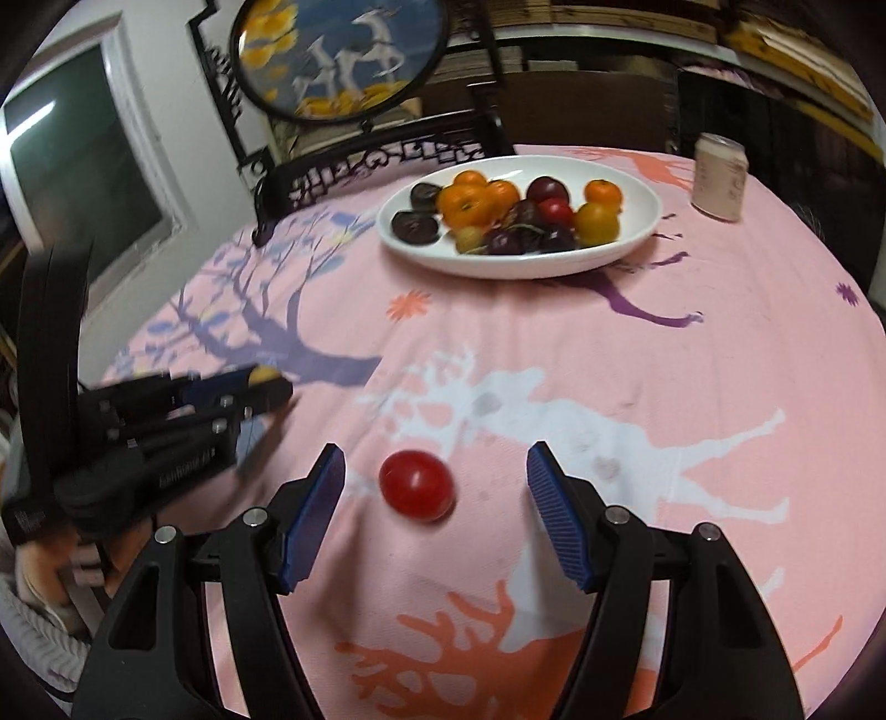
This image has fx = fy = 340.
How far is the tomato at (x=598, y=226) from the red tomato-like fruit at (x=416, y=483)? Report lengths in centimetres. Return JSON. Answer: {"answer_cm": 20.8}
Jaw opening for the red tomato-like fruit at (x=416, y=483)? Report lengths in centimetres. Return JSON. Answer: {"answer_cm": 3.2}
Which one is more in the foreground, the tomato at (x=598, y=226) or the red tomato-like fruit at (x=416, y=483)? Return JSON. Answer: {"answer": "red tomato-like fruit"}
